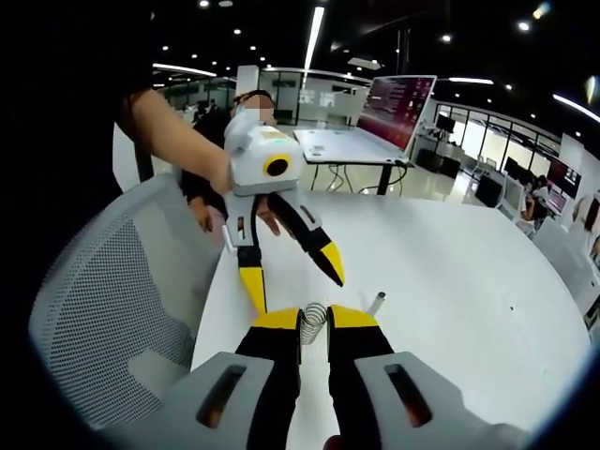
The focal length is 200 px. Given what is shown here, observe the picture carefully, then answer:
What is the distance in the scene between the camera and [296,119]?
15.868 feet

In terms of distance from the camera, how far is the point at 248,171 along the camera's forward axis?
17.7 cm

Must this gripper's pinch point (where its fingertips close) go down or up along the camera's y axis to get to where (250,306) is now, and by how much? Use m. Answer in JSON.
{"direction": "down", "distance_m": 0.055}

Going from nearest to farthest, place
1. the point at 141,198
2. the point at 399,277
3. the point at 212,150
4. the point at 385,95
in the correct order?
the point at 141,198
the point at 212,150
the point at 399,277
the point at 385,95

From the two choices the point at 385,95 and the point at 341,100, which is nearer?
the point at 385,95

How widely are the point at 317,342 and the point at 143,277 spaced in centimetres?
22.8

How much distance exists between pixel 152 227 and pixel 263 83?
567.4 centimetres

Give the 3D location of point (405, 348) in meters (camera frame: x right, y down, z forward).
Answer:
(0.130, 0.169, 0.204)

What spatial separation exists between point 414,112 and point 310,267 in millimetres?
429

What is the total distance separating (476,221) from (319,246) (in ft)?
2.31

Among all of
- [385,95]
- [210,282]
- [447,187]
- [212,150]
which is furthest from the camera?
[447,187]

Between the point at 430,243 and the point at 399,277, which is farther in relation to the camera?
the point at 430,243

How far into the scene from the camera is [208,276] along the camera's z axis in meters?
0.29

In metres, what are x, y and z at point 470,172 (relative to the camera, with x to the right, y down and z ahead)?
(4.204, -1.280, 3.776)

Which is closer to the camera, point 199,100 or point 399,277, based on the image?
point 399,277

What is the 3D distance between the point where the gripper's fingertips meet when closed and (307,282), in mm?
177

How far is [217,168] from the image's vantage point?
228 mm

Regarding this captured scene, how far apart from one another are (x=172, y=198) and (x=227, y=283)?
0.15 metres

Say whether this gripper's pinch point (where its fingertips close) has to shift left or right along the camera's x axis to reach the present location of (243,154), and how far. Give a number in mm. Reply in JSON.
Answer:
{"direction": "left", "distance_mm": 66}

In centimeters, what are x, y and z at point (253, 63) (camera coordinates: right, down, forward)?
(-149.7, -434.8, 399.0)

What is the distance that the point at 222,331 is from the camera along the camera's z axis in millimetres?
210

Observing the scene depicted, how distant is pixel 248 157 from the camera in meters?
0.17

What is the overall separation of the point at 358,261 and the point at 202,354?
294 millimetres

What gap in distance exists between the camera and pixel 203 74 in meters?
3.78

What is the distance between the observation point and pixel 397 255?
0.37 metres

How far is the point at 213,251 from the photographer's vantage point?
12.63 inches

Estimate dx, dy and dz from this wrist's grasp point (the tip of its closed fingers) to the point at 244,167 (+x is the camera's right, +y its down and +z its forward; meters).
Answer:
(-0.064, -0.113, 0.049)
